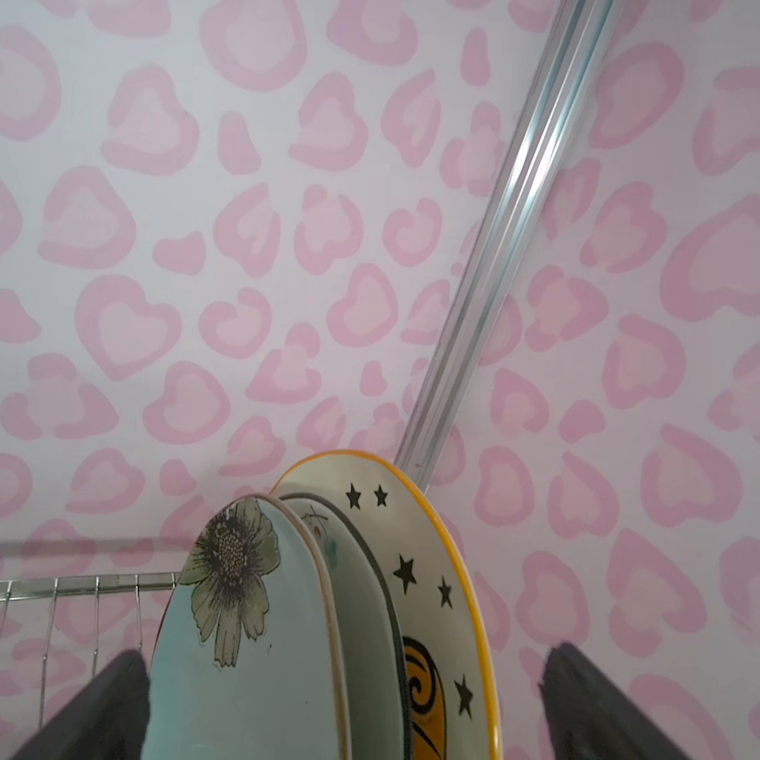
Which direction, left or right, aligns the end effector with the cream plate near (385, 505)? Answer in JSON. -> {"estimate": "right"}
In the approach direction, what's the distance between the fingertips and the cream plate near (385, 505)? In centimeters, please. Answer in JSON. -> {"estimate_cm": 12.2}
